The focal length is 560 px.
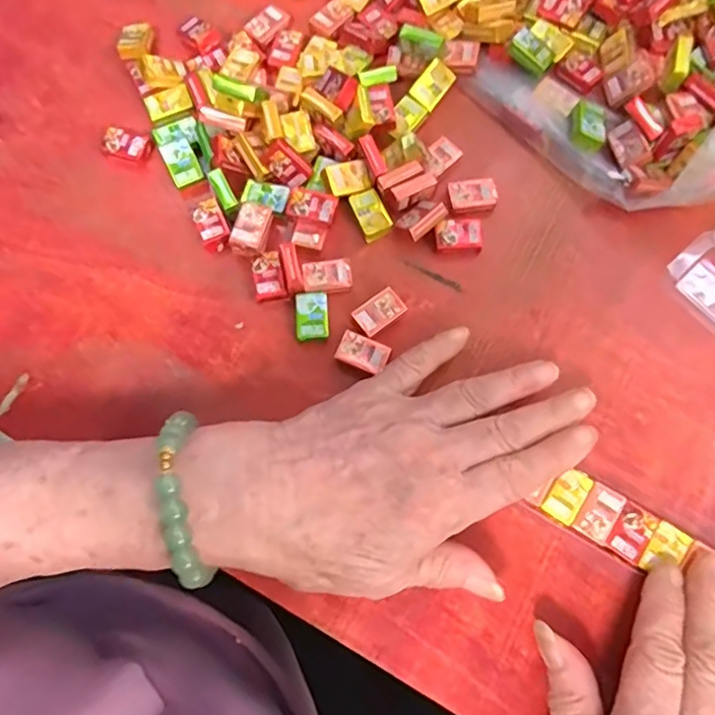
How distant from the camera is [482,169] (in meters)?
0.317

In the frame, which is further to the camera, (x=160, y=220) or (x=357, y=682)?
(x=357, y=682)

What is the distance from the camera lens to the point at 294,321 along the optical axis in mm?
292

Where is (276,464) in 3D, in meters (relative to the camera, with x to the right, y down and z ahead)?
(-0.032, 0.042, 0.218)

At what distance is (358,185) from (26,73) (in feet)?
0.700

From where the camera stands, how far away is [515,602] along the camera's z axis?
0.263 m

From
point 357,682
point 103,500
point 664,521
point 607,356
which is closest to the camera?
point 103,500

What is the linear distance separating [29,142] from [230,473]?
251mm

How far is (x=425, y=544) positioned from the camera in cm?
22.6

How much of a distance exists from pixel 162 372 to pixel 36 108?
0.185 metres

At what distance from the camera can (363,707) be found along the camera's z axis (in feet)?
1.301

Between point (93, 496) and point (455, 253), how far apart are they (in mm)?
210

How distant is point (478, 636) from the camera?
0.260 m

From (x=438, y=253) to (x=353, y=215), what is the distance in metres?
0.051

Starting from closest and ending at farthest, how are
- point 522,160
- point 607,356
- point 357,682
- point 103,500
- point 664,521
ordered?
point 103,500, point 664,521, point 607,356, point 522,160, point 357,682

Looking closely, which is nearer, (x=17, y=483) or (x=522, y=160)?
(x=17, y=483)

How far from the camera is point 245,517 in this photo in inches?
8.15

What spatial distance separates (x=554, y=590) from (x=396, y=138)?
247 millimetres

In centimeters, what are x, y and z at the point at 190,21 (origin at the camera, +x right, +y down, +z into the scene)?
(-10.0, -20.2, 33.6)

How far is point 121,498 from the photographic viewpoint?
8.15 inches

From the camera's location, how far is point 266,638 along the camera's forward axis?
38.2 centimetres

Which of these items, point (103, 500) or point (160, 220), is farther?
point (160, 220)

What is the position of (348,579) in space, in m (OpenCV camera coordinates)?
(-0.004, 0.088, 0.222)
